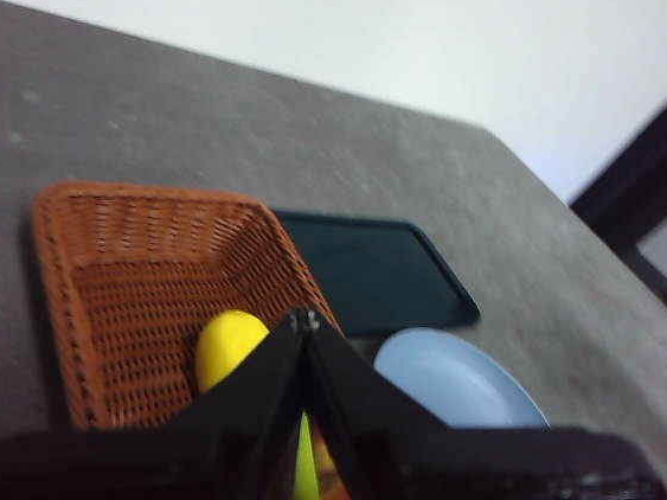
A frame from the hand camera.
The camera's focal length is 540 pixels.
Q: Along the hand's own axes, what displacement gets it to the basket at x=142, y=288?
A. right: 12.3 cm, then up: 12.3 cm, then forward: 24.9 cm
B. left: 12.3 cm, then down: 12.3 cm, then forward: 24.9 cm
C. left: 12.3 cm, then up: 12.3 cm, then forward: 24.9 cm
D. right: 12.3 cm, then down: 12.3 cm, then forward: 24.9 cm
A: B
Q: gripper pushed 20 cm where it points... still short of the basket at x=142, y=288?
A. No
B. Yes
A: B
